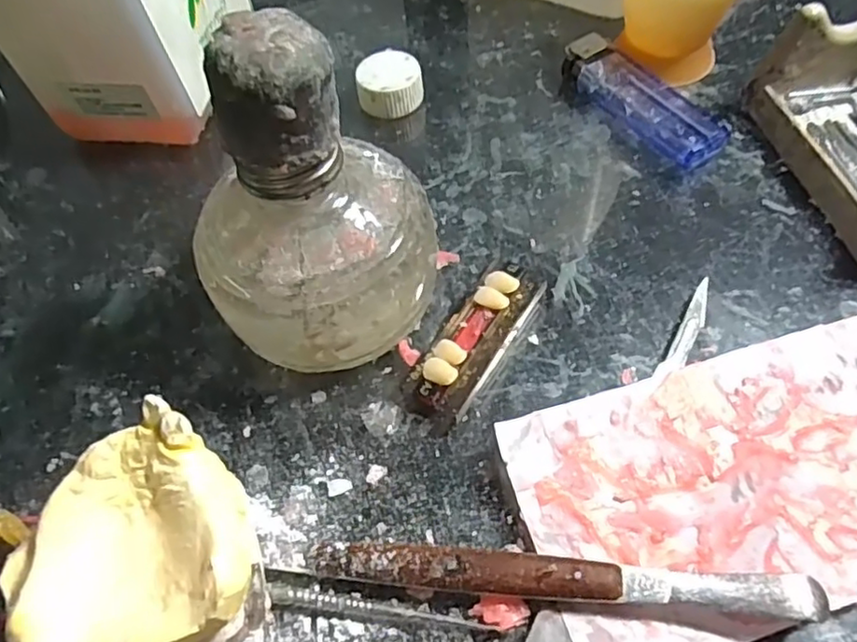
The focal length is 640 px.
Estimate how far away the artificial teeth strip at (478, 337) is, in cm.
21.7
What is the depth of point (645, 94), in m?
0.265
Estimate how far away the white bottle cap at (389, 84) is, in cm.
28.5
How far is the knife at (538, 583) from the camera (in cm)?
17.1
